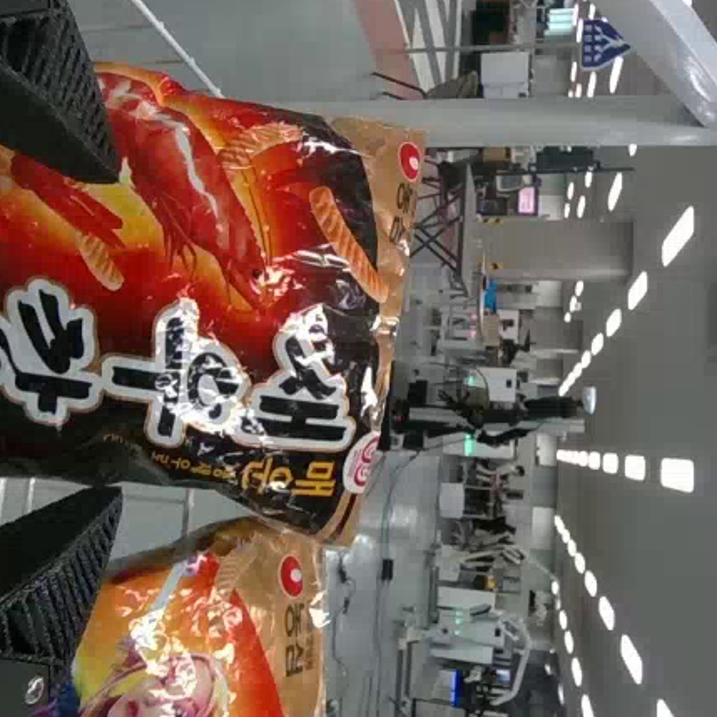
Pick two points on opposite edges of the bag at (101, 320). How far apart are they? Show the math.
True size ≈ 13.9 cm
Edge pixels: (78, 480), (138, 70)
Size in the image = √((138 − 78)² + (480 − 70)²) = 414 px
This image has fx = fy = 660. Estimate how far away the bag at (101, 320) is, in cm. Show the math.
Depth = focal length × true size ÷ size in the image = 660 × 13.9 ÷ 414 = 22.2 cm
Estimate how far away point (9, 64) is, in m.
0.122
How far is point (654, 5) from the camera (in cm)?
18.5
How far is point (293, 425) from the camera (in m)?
0.232
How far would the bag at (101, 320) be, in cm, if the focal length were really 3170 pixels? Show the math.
Depth = focal length × true size ÷ size in the image = 3170 × 13.9 ÷ 414 = 106.4 cm
